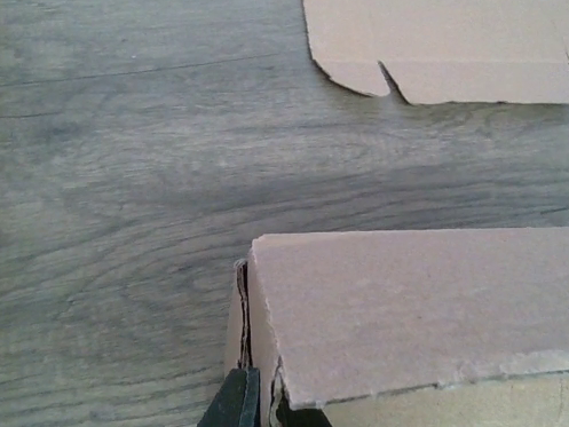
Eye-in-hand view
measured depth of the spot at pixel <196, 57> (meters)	0.377
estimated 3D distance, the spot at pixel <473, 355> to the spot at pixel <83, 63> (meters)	0.373
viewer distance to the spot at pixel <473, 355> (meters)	0.077
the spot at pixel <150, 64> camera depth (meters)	0.368
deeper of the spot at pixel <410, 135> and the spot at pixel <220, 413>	spot at pixel <410, 135>
